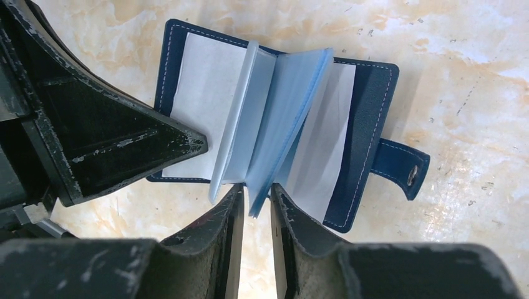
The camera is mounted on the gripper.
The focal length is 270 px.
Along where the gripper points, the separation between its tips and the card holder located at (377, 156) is 0.021 meters.
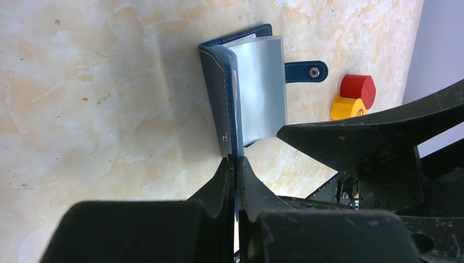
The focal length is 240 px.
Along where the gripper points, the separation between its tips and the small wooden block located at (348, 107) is 0.161 meters.
